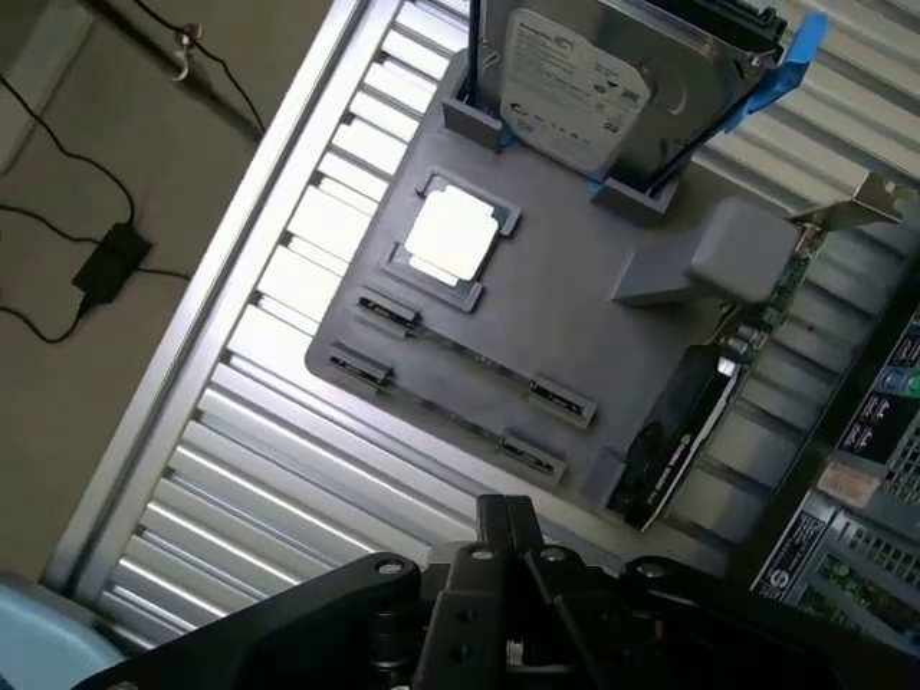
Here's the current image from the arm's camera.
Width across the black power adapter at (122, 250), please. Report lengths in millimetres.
98 mm
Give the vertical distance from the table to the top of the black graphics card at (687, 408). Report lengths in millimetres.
82 mm
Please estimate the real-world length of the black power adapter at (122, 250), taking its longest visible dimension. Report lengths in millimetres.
219 mm
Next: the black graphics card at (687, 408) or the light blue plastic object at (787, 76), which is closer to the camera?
The light blue plastic object
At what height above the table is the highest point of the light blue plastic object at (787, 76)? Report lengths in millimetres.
168 mm
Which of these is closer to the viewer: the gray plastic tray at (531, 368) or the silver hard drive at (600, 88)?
The silver hard drive
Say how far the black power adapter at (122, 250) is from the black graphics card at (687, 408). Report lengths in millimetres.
1258 mm
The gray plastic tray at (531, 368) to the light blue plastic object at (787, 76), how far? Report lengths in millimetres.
189 mm
